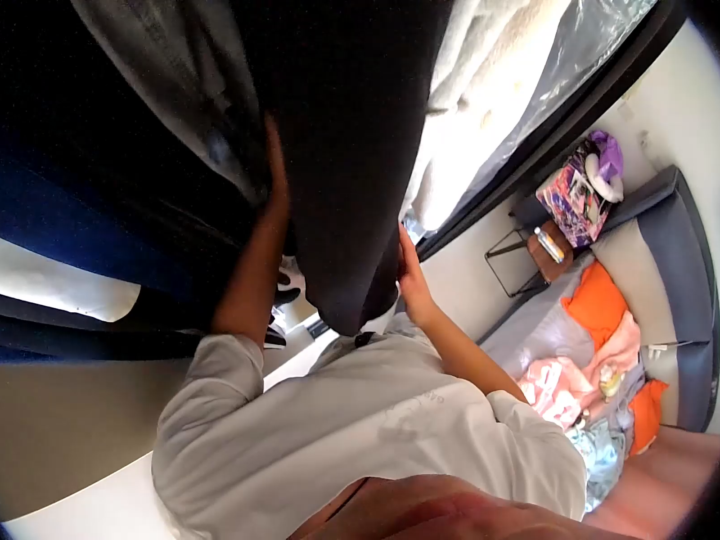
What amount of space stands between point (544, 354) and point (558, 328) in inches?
5.84

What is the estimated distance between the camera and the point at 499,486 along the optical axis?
0.560 feet

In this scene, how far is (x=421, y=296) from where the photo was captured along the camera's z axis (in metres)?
0.407

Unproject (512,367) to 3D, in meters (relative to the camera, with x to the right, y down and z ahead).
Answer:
(0.706, 0.448, 1.080)

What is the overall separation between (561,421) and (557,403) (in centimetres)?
15.9

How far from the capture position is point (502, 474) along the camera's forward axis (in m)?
0.184

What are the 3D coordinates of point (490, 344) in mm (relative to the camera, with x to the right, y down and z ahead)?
(659, 375, 1250)

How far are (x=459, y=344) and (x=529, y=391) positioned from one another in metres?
0.918

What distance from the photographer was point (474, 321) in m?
1.529

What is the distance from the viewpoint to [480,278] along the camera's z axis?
5.144 feet

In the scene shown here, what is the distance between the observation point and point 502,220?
161.1 centimetres

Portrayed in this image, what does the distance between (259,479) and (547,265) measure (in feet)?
4.741

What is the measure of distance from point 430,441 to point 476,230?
1.572 meters

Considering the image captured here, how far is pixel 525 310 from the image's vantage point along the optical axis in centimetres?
123.5

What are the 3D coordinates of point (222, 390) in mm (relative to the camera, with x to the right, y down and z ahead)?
(-153, 138, 266)

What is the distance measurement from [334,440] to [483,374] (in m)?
0.296

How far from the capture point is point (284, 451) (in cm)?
20.5

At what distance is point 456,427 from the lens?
25.5 centimetres
